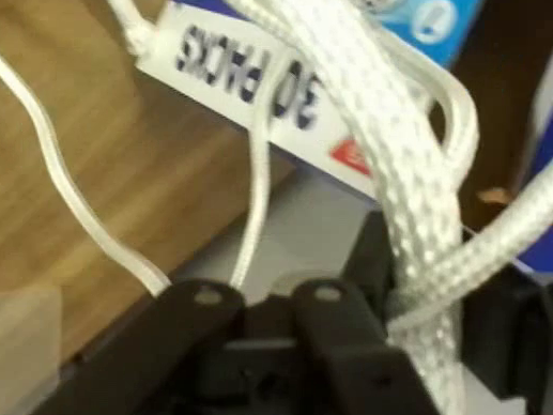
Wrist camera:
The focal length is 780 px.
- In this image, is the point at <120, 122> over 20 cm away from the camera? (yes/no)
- yes
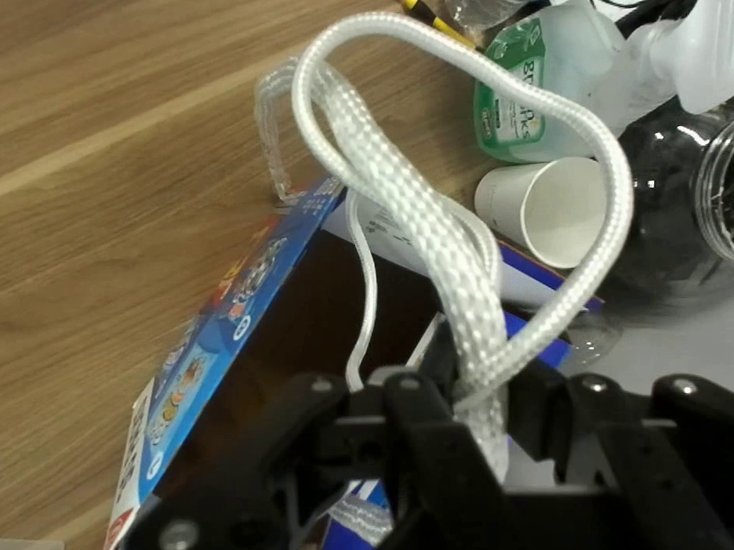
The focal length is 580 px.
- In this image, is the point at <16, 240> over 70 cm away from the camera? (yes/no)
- no
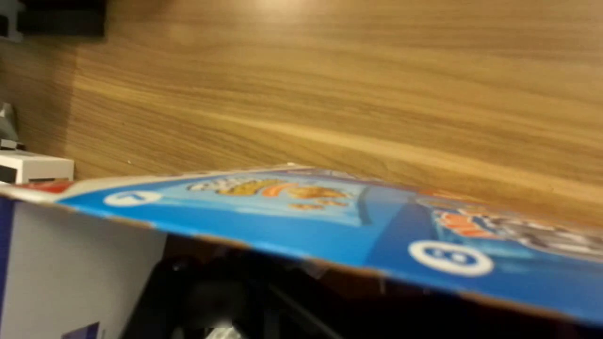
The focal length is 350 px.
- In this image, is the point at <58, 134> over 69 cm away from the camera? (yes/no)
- no
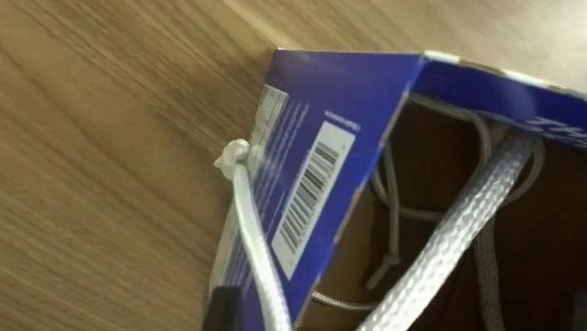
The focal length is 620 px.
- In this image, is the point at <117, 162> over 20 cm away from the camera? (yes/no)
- yes
